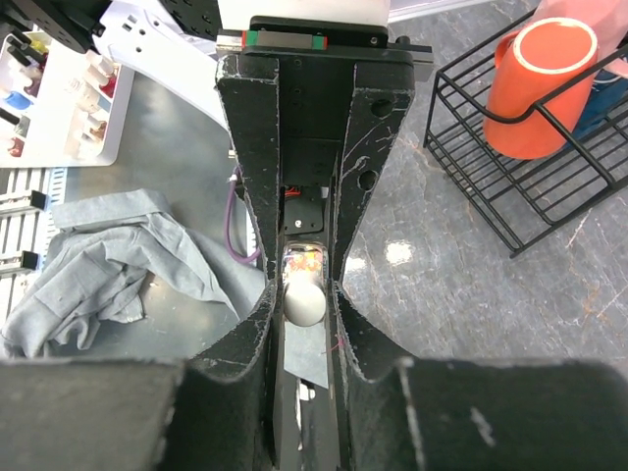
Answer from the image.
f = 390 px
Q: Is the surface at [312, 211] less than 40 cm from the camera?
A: Yes
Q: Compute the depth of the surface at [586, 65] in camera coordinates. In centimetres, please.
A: The surface at [586, 65] sits about 28.7 cm away.
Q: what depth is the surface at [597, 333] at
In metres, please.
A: It's 0.454 m away.
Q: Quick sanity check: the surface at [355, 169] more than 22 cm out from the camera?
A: No
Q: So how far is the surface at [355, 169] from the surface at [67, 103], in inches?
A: I get 27.7 in.
